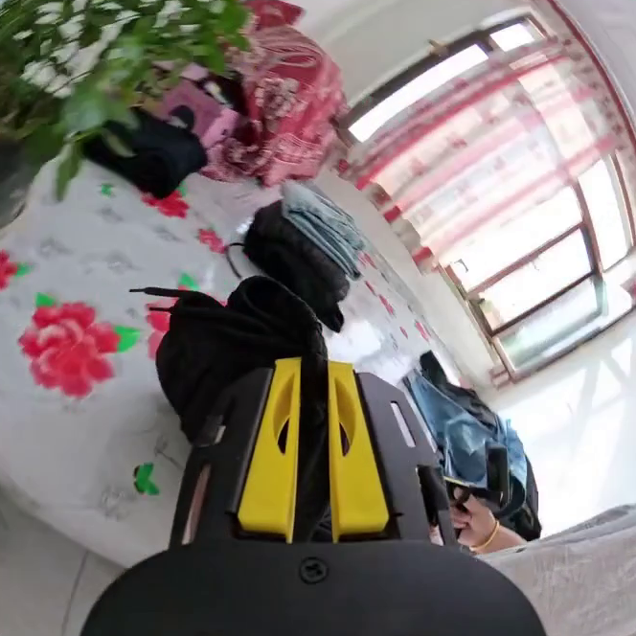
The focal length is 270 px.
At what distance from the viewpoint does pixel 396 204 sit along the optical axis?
1.99 metres

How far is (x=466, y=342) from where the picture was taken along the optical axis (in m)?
2.60

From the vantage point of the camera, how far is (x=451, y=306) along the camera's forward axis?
243.2 cm

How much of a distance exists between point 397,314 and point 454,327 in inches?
47.44

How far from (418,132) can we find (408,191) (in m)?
0.47

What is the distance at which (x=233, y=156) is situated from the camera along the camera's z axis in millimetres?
892

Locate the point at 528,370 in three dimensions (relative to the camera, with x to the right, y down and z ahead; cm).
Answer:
(232.0, 48.1, 238.7)

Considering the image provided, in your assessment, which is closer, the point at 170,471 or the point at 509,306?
the point at 170,471

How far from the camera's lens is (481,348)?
2615 mm

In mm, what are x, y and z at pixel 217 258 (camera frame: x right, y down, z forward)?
(-233, -145, 606)

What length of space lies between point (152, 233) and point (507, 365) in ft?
10.62

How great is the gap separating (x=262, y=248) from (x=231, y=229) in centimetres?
12.5

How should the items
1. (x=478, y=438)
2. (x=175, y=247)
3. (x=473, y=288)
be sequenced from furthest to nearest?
(x=473, y=288) → (x=478, y=438) → (x=175, y=247)

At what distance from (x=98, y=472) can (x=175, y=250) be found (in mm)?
440

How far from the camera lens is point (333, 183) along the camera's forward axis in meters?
1.96

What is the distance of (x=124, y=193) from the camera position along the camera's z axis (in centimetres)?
47.9

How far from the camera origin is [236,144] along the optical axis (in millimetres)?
852

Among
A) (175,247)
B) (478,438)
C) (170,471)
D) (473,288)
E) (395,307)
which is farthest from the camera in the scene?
(473,288)

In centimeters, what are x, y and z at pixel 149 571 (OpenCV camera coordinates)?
(-3.8, 5.3, 3.4)

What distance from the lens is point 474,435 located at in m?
0.98

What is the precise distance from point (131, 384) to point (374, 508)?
1.174 feet

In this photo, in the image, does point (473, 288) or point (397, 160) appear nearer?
point (397, 160)

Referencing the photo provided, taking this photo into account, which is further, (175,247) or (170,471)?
(175,247)
